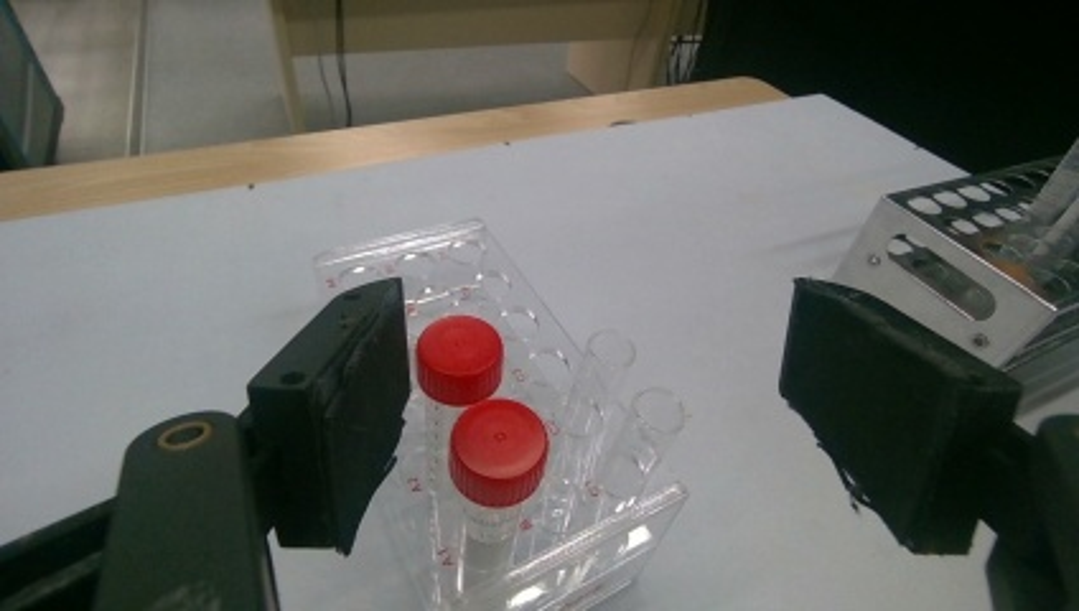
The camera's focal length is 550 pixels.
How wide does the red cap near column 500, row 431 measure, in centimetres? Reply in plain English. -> From the image, the width of the red cap near column 500, row 431 is estimated at 1.9cm.
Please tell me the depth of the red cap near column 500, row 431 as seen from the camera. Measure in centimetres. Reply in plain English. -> The range from the camera to the red cap near column 500, row 431 is 11.7cm.
